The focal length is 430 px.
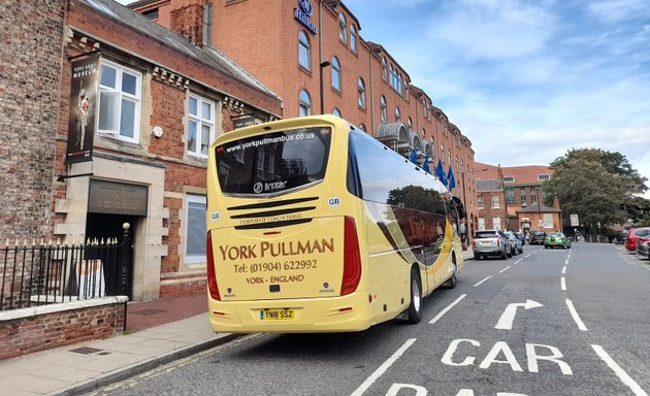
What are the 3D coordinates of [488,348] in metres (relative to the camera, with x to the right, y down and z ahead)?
(2.47, 2.26, 6.42)

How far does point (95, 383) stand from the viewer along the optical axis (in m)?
5.18

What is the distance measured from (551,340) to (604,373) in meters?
1.63

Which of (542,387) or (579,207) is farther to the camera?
(579,207)

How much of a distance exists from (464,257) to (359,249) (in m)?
26.3

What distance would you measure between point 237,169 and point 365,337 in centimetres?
362

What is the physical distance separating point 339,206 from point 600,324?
5847mm

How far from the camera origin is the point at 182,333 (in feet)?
25.3

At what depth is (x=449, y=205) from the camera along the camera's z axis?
1391 cm

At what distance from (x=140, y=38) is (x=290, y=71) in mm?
8836

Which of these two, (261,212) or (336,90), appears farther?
(336,90)

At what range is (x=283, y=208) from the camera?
6.23 metres

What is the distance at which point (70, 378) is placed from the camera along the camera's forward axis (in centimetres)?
525

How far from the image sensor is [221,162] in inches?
275

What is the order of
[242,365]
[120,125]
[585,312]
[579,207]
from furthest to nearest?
[579,207] > [120,125] > [585,312] > [242,365]

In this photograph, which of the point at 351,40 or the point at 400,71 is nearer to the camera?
the point at 351,40

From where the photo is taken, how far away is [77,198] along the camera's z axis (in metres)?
9.84

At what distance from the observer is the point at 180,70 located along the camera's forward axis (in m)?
13.0

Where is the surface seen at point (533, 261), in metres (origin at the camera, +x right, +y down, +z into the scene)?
(12.13, 3.68, 24.70)

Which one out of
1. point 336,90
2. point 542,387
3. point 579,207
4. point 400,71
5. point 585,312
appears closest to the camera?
point 542,387

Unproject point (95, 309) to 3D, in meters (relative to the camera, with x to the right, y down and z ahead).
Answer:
(-3.87, 1.89, 7.17)

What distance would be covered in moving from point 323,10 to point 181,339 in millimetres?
20885

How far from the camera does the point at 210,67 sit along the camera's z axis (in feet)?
46.4
